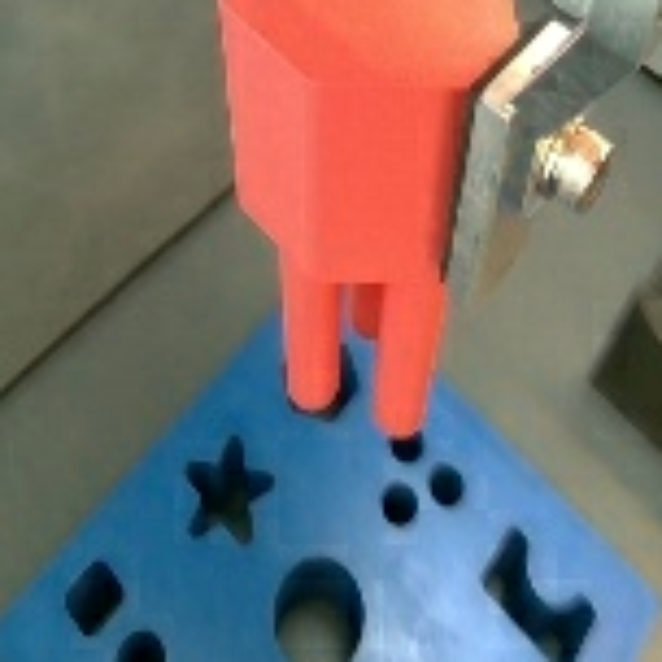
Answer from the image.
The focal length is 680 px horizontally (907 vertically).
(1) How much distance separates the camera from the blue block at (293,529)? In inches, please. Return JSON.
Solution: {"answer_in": 13.4}
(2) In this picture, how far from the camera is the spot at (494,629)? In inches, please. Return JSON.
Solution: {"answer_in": 12.8}
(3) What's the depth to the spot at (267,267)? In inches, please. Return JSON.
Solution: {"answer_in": 18.4}
